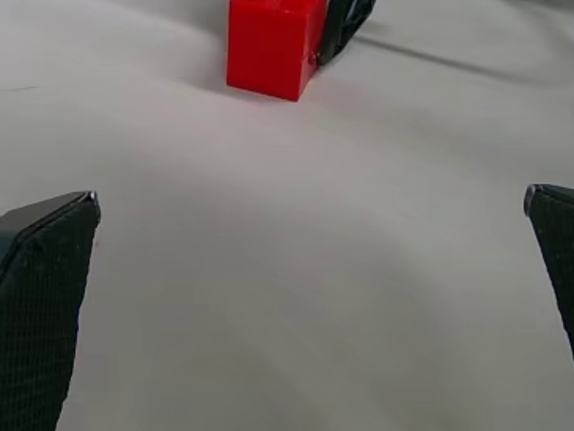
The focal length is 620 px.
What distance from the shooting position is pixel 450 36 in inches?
11.91

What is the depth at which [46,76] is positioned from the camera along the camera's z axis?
252 millimetres

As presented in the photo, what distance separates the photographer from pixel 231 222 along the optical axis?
19.4cm

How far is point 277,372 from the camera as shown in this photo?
0.155 m

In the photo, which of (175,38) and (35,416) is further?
(175,38)

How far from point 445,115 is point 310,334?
0.414 feet

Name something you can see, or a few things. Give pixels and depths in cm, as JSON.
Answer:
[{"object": "red cube", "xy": [275, 35], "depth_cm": 23.7}]

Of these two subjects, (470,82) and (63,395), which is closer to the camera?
(63,395)

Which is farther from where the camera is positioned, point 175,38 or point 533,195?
point 175,38

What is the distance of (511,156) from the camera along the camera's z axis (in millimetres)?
232

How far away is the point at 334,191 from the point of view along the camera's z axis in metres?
0.209

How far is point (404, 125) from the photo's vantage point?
0.796 ft

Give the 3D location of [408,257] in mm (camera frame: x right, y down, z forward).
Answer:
(36, 12, 188)

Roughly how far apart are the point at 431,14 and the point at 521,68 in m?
0.060

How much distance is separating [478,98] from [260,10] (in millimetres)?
100

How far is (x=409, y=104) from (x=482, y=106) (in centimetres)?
3.1

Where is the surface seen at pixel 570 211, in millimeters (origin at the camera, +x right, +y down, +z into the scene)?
(41, -1, 92)

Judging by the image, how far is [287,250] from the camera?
0.186m
